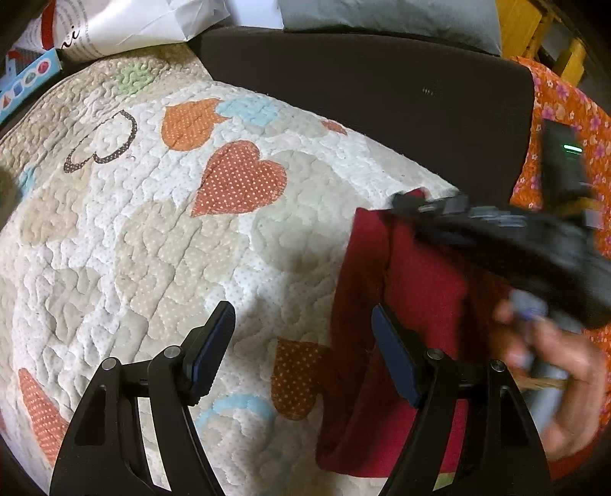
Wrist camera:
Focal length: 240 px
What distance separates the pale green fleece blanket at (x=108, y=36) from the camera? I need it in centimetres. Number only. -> not in frame
